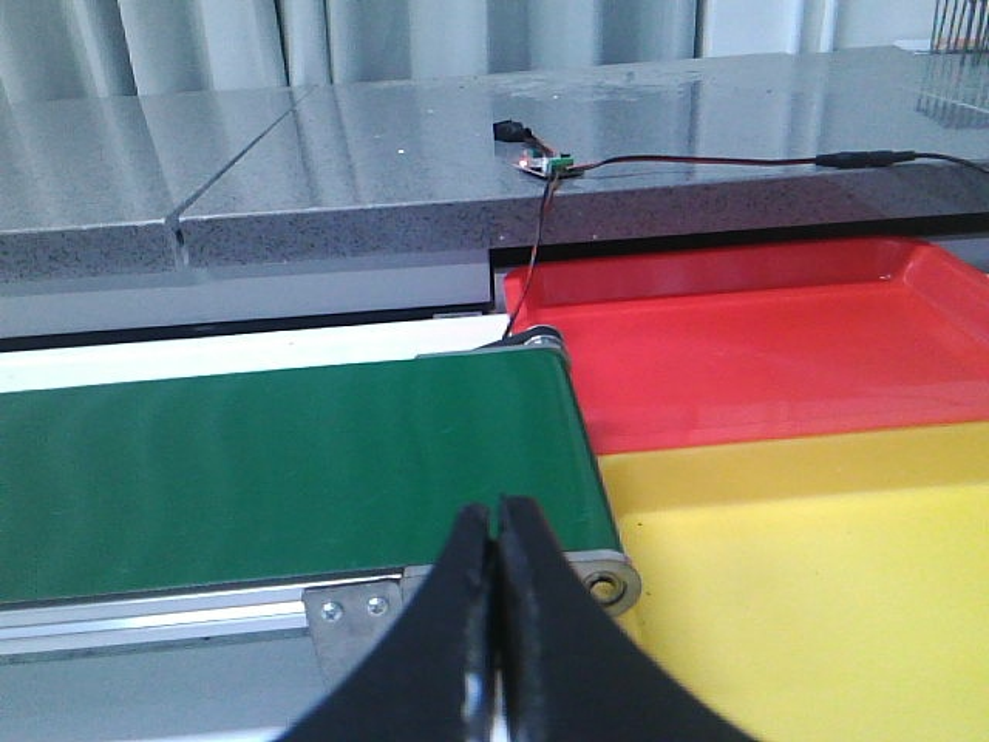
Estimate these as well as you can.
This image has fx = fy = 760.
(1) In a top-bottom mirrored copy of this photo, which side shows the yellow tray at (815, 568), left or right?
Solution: Right
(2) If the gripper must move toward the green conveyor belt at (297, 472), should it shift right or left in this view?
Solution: Left
